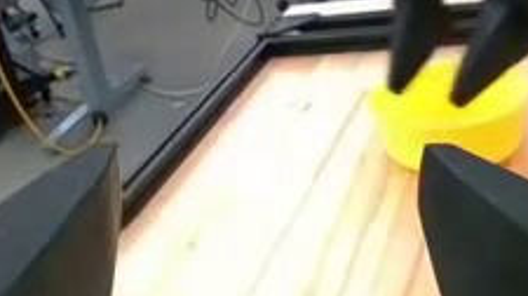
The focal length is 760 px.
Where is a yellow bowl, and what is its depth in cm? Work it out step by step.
Location: (421, 123)
Opposite edges: (377, 119), (525, 107)
Size in pixels = sqrt((525 - 377)**2 + (119 - 107)**2) = 148 px
True size ~ 10.3 cm
Distance from the camera = focal length * true size / size in pixels = 760 * 10.3 / 148 = 52.9 cm
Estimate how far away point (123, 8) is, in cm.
462.7
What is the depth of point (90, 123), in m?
3.126
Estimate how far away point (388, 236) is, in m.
0.493
